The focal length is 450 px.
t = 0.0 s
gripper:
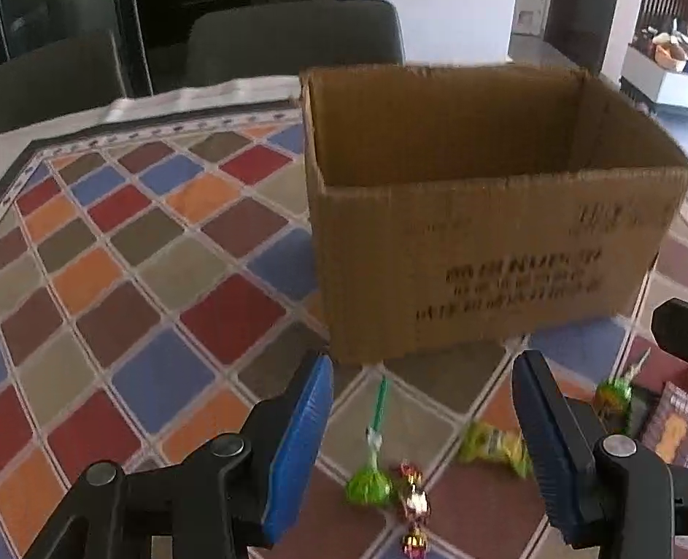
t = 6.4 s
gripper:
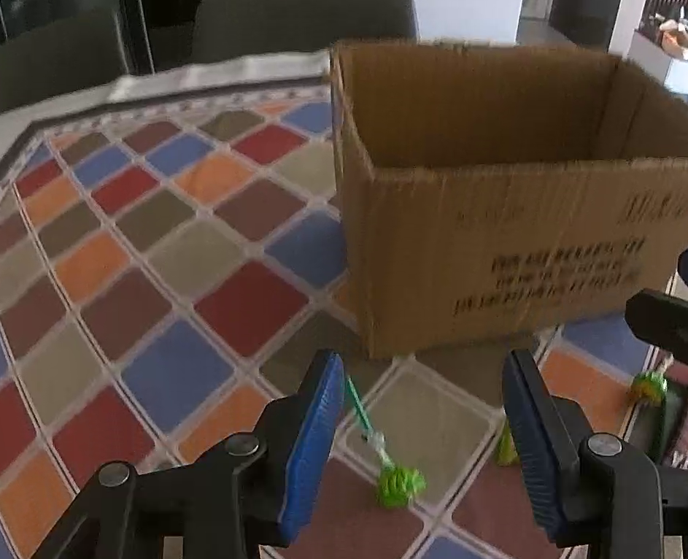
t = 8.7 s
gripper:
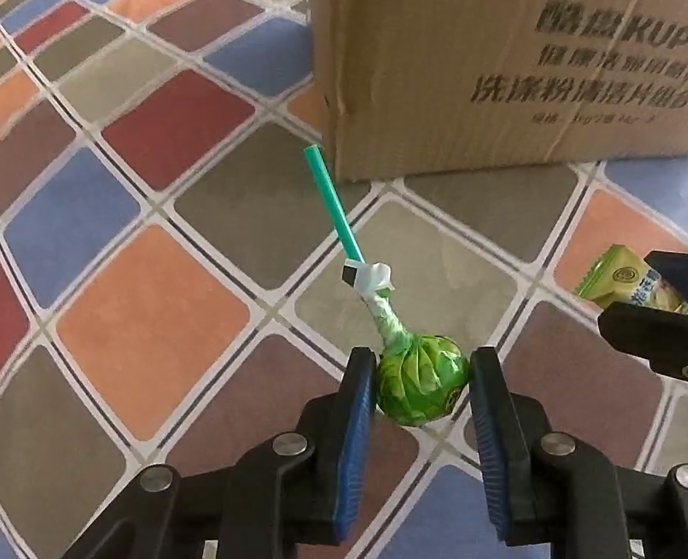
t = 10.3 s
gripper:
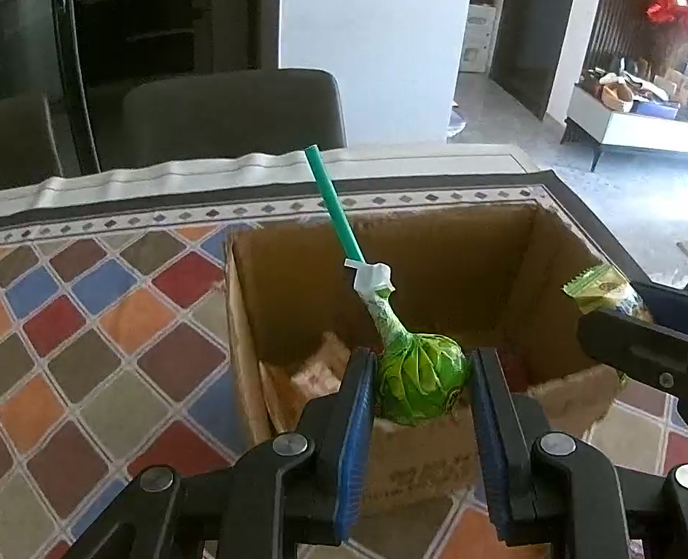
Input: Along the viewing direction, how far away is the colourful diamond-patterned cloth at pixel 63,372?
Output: 15 in.
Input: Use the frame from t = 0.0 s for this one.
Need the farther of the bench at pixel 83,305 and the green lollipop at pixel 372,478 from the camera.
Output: The bench.
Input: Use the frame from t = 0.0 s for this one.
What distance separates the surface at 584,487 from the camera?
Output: 3 in.
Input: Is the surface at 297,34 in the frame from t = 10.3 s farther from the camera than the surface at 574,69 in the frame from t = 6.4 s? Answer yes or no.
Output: Yes.
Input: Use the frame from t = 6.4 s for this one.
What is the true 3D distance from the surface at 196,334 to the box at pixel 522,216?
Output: 9 in.
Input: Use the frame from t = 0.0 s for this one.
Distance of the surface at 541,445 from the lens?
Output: 3 in.
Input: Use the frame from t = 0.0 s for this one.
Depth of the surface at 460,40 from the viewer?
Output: 52 in.
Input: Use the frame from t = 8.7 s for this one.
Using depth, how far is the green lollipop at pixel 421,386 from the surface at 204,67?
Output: 9 in.
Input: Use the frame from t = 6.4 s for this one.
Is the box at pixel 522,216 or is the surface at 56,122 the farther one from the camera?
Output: The surface at 56,122.
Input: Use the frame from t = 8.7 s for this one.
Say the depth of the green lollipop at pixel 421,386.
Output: 4 in.
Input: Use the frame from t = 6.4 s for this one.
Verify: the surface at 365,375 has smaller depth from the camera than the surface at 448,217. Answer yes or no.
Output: No.
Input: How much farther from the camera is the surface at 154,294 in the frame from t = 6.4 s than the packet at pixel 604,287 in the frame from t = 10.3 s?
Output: 8 in.
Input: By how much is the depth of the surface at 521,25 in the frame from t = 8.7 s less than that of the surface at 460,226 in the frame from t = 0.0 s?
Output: 4 in.
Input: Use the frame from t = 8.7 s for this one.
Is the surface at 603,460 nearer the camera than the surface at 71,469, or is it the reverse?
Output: The surface at 603,460.
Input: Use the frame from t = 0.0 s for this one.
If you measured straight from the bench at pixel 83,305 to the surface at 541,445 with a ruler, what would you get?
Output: 15 in.
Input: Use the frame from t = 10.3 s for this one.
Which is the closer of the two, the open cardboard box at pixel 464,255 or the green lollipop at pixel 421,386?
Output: The green lollipop.
